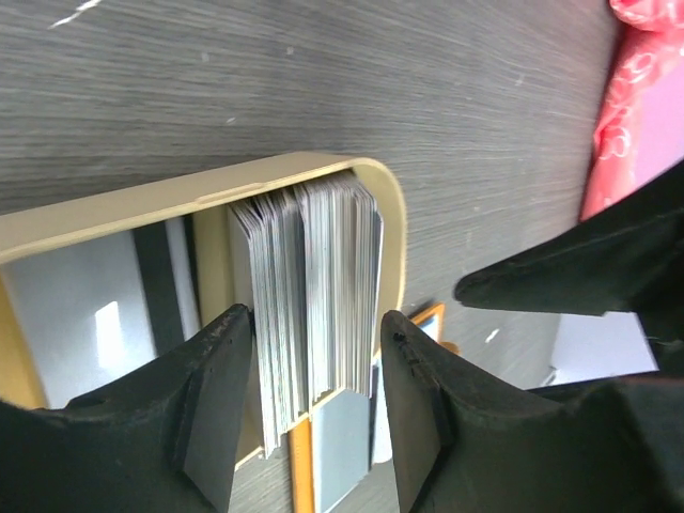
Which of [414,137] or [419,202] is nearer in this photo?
[414,137]

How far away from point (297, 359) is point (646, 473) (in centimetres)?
15.6

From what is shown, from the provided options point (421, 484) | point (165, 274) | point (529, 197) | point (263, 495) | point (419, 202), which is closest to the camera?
point (421, 484)

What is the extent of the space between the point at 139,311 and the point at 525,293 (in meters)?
0.141

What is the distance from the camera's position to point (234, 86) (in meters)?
0.177

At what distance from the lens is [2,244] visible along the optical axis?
103 mm

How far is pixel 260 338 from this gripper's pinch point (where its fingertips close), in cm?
2.8

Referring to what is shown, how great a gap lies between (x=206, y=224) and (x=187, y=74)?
0.054m

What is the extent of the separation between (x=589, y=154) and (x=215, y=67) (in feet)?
1.885

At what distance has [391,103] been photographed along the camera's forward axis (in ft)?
0.844

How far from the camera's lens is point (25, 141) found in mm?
128

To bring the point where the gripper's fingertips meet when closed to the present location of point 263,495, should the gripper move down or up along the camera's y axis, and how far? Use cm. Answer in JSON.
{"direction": "down", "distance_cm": 11.4}

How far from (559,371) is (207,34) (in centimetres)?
75.9

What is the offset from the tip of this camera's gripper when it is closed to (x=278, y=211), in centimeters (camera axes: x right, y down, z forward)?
(-1.3, -3.4, 0.9)

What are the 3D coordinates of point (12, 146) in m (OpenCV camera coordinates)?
(-0.094, -0.031, 0.126)

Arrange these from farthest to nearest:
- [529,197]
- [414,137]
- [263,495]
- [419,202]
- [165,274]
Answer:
1. [529,197]
2. [419,202]
3. [414,137]
4. [263,495]
5. [165,274]

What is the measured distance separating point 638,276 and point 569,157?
0.420m

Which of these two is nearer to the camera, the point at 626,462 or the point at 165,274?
the point at 626,462

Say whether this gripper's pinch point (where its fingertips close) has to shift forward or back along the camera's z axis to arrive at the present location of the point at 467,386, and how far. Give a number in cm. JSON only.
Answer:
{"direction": "back", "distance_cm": 6.9}

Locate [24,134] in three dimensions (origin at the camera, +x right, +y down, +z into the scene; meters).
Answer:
(-0.091, -0.035, 0.127)

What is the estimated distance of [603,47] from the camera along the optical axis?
539 millimetres

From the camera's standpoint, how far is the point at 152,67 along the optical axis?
151 millimetres

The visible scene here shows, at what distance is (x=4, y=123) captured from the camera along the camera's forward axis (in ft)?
0.405

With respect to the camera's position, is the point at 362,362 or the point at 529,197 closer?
the point at 362,362

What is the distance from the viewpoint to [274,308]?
16.7 cm

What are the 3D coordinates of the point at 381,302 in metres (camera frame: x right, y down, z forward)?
(0.019, 0.023, 0.228)

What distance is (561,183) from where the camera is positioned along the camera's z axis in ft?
1.776
